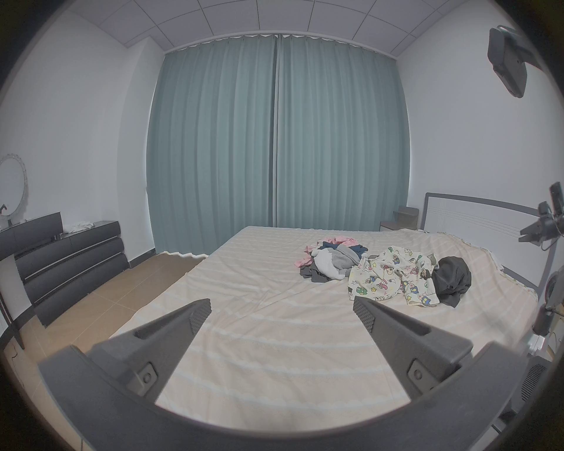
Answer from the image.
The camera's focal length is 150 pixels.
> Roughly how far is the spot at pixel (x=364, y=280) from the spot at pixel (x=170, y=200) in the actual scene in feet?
6.6 ft
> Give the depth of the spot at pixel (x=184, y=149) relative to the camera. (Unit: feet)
4.7 ft
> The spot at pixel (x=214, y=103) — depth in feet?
4.3 ft
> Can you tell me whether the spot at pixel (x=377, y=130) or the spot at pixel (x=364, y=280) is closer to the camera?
The spot at pixel (x=364, y=280)
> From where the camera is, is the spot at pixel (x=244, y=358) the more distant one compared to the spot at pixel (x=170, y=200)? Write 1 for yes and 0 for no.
0
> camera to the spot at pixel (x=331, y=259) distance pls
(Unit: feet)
2.1 ft
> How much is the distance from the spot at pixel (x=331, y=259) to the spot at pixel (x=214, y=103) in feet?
6.3 ft
